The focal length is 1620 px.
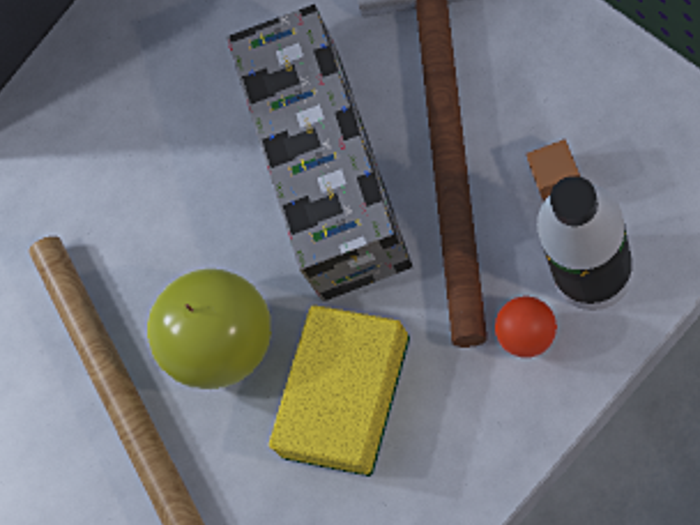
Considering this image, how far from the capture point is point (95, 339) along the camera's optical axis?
3.921 ft

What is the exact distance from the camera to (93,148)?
1282 mm

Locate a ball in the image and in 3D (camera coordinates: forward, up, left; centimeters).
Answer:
[526, 328], at (110.4, -4.5, -12.0)

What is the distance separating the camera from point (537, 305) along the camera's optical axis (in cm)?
111.2

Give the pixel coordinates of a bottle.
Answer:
[586, 242]

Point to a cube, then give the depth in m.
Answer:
(551, 166), 1.153 m

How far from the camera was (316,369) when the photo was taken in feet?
3.730

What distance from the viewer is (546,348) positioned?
1.118 metres

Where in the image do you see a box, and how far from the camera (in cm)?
(318,155), 115.9 cm

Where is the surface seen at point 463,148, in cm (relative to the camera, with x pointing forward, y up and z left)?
(119.2, 8.4, -8.3)

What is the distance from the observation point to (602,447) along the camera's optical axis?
2.031 meters

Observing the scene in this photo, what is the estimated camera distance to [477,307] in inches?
44.84

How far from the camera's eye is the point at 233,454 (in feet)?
3.823

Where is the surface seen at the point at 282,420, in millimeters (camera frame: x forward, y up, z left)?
(1130, -107, 45)
